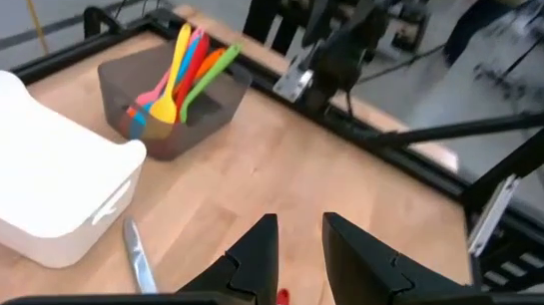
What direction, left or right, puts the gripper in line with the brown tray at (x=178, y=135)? Left.
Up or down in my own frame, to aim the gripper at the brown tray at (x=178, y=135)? Down.
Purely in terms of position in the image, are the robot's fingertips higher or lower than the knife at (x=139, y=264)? Higher.
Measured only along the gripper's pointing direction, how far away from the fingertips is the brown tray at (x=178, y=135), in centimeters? About 30.9 centimeters.
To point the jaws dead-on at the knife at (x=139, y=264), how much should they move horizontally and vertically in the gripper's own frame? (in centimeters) Left 14.7 centimeters, down 15.7 centimeters.
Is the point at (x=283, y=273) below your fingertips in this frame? Yes.
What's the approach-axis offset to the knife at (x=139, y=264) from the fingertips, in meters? About 0.187 meters.
